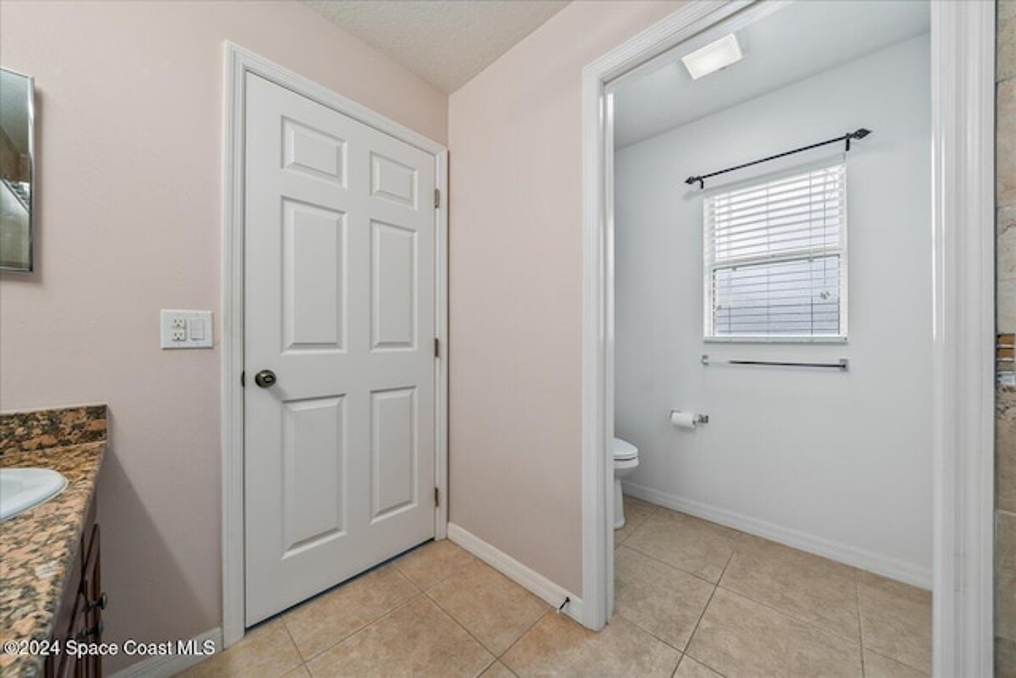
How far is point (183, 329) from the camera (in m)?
1.242
